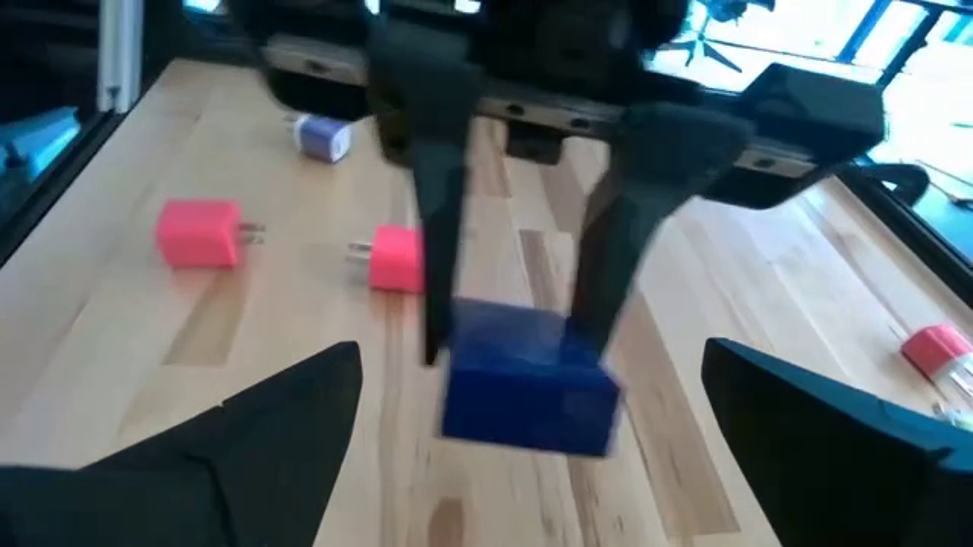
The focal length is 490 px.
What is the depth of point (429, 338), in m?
0.127
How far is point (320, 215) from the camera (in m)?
0.365
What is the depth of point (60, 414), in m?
0.234
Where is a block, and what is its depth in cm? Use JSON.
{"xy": [531, 391], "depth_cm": 9.4}
